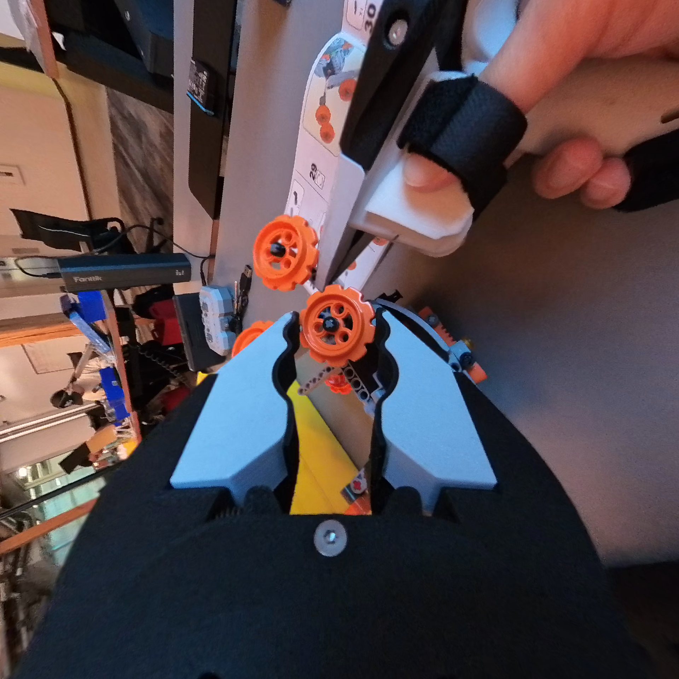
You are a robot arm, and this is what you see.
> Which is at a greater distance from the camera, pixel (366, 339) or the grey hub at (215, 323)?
the grey hub at (215, 323)
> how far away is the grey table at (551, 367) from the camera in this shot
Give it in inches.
6.3 in
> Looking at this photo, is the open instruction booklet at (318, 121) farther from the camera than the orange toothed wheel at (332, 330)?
yes
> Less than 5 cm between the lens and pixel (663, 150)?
no
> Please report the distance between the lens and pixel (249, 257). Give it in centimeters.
37.0 cm
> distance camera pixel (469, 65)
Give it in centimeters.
10.0 cm
